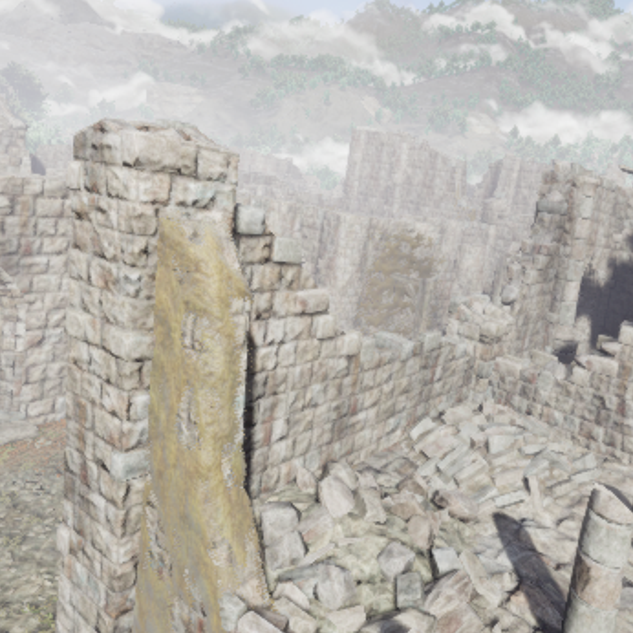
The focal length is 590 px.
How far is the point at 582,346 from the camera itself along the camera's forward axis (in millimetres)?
21268

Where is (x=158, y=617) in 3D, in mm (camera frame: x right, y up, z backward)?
(-1793, -3543, -7699)

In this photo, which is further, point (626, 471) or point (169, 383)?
point (626, 471)

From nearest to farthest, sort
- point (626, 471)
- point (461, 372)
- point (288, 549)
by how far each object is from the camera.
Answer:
point (288, 549) < point (626, 471) < point (461, 372)

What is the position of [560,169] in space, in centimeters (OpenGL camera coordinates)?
(770, 464, -1717)

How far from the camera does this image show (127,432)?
290 inches

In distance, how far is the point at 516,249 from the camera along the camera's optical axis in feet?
113

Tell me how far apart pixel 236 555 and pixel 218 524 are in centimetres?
41

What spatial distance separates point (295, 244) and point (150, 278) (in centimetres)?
245

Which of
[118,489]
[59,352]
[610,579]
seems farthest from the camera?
[59,352]

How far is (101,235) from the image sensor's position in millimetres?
7237

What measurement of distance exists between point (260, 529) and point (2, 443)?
30.4 ft

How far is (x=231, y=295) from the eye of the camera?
22.8ft

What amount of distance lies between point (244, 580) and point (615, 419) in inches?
371

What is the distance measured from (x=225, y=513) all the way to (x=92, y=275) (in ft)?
10.4

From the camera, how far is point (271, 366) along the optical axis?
30.2 feet

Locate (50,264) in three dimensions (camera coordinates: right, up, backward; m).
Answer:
(-6.51, 1.39, -15.99)

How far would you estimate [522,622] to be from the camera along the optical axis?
7761mm

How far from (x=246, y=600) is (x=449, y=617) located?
2.51 meters

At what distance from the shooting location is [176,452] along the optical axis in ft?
23.6

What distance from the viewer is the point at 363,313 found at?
83.9 ft

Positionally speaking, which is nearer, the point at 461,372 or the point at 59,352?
the point at 461,372

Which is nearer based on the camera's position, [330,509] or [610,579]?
[610,579]
